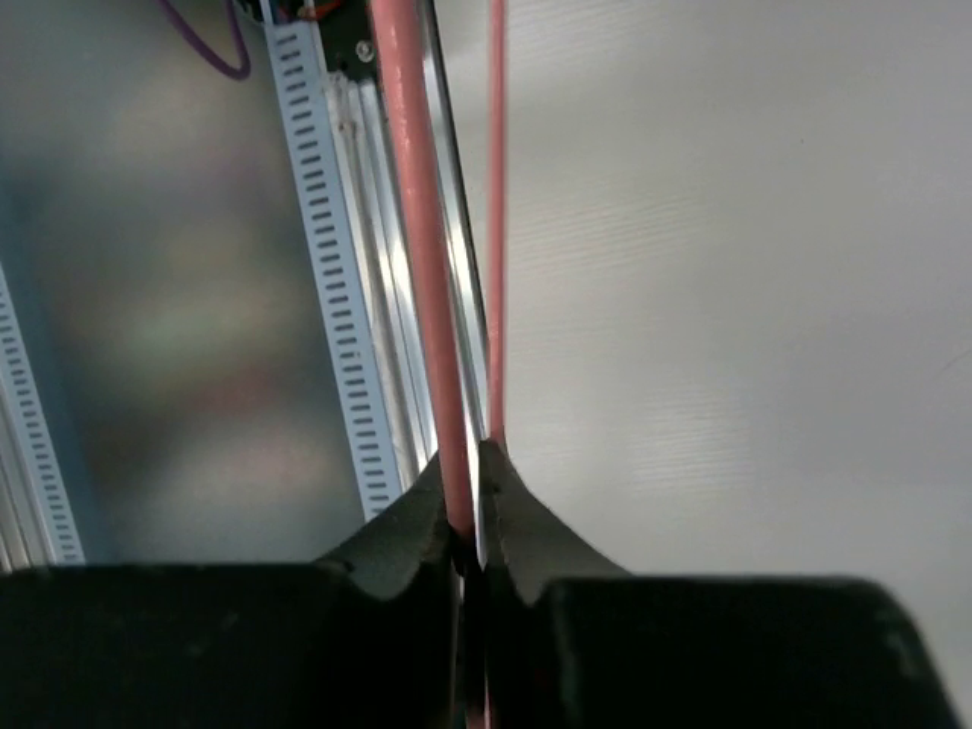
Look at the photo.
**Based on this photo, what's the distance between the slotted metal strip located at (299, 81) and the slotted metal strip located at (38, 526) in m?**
0.544 m

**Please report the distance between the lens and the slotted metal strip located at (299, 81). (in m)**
0.443 m

